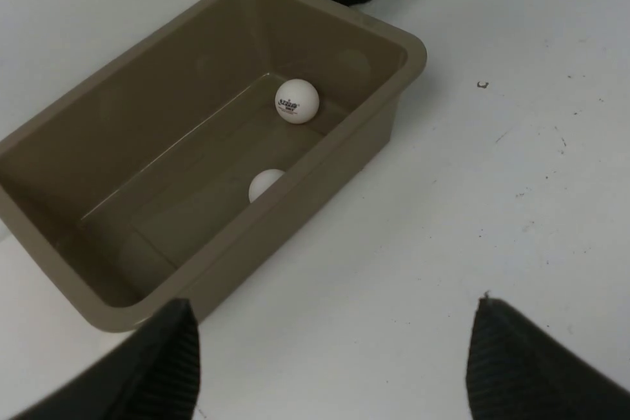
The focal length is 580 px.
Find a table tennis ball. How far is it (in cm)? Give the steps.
Location: (296, 98)
Edge pixels: (296, 79), (296, 123)
Size in pixels = 123 - 79 = 44 px
Real size ≈ 3.9 cm
Distance = focal length · real size / size in pixels = 580 · 3.9 / 44 = 51.4 cm
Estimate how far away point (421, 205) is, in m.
0.470
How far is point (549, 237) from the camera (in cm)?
43.5
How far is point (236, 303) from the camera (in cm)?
43.7
